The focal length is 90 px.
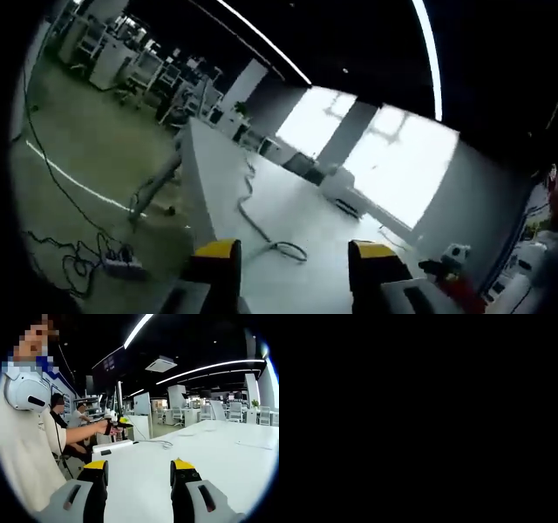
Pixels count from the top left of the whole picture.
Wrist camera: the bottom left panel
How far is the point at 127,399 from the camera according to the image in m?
5.690

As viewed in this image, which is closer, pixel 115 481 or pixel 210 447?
pixel 115 481

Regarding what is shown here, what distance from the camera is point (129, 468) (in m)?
0.278

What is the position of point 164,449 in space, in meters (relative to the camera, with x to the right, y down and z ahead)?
(0.116, 0.134, 0.395)

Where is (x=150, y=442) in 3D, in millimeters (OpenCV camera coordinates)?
(64, 127, 498)

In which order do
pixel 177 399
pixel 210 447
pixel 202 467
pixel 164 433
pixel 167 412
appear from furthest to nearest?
pixel 177 399, pixel 167 412, pixel 164 433, pixel 210 447, pixel 202 467

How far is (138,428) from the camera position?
205.5 cm

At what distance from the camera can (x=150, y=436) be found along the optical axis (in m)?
2.461

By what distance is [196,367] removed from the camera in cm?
298.8

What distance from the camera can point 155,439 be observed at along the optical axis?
20.91 inches

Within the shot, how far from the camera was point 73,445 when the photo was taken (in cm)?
84.1

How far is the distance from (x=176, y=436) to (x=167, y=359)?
3.022 meters

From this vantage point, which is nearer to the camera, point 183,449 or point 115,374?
point 183,449

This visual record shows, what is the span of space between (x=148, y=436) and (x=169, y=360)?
8.617 ft

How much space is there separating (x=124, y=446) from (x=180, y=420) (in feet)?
12.897

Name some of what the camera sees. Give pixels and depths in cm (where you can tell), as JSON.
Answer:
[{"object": "power strip", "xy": [112, 446], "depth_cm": 45.7}, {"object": "table", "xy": [226, 462]}]

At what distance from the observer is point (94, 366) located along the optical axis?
0.964 m

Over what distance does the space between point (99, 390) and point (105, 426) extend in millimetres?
947
